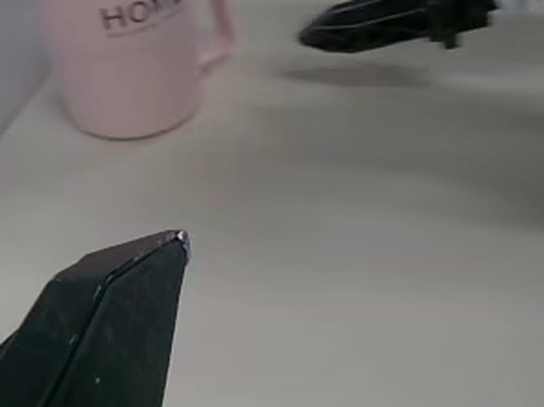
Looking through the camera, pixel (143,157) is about 0.390m away.
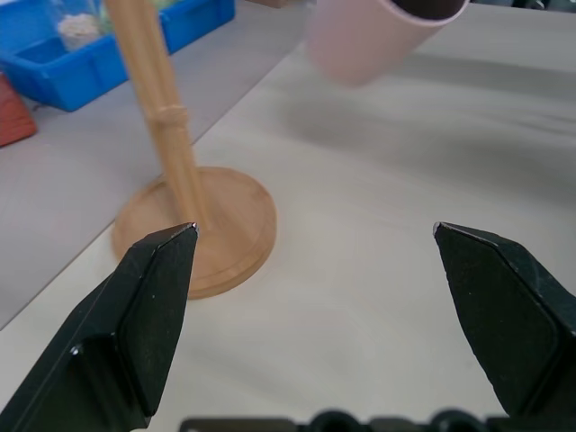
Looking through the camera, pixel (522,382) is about 0.066m away.
